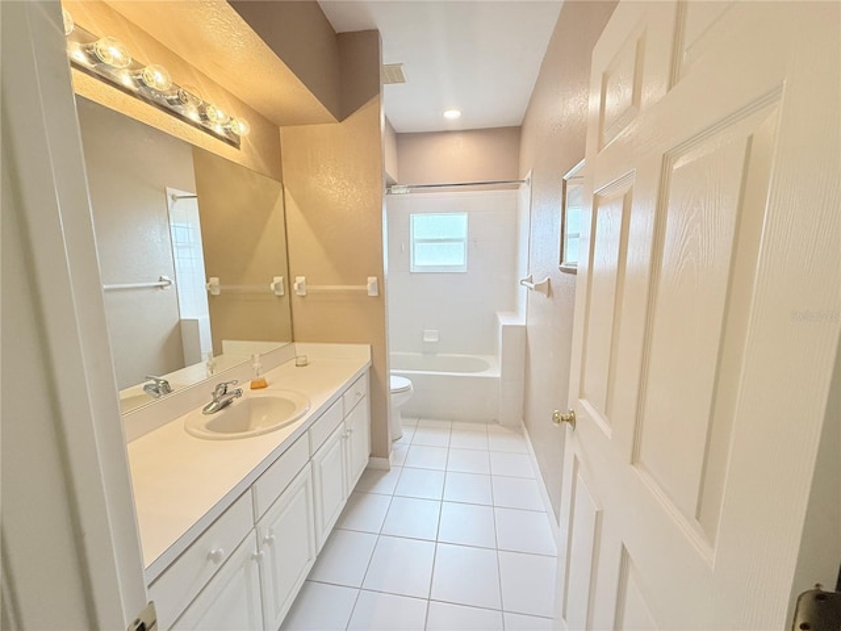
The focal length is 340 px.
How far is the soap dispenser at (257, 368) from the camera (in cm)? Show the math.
Edge pixels: (257, 354), (257, 390)
True size: about 19.3 cm
Size in pixels = 390 - 354 = 36 px
Depth = focal length * true size / size in pixels = 340 * 19.3 / 36 = 182.3 cm
